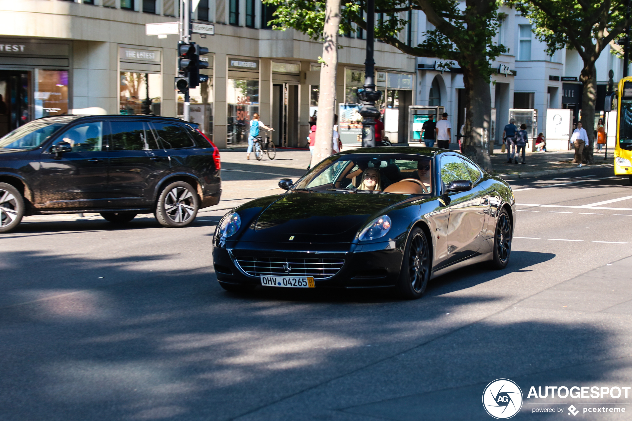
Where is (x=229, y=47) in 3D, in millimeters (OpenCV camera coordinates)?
(-3808, -7126, 35406)

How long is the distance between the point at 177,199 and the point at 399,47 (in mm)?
15348

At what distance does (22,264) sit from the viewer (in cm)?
939

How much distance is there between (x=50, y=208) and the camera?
12219 mm

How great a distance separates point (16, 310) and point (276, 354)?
8.94ft

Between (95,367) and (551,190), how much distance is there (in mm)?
19343

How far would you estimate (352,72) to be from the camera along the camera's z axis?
43.2m

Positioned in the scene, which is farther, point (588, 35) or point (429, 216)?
point (588, 35)

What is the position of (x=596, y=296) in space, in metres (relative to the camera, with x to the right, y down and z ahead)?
(2.67, 0.81, 7.68)

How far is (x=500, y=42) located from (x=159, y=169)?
4501 cm

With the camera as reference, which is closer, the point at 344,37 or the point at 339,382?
the point at 339,382

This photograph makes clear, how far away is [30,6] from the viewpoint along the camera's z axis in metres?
27.7

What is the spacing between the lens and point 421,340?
19.2 feet

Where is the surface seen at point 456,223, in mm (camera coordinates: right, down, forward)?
(1408, 129, 8078)

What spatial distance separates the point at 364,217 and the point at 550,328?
1.79m

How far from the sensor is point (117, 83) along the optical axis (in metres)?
30.8

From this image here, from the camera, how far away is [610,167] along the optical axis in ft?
114

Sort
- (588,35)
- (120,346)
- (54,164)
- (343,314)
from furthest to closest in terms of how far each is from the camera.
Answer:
(588,35) → (54,164) → (343,314) → (120,346)

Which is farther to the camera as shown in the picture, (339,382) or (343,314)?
(343,314)

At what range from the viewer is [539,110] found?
57.6 meters

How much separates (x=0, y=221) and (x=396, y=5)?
19731mm

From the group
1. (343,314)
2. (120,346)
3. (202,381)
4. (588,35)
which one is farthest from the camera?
(588,35)

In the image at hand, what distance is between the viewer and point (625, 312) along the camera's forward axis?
6934mm
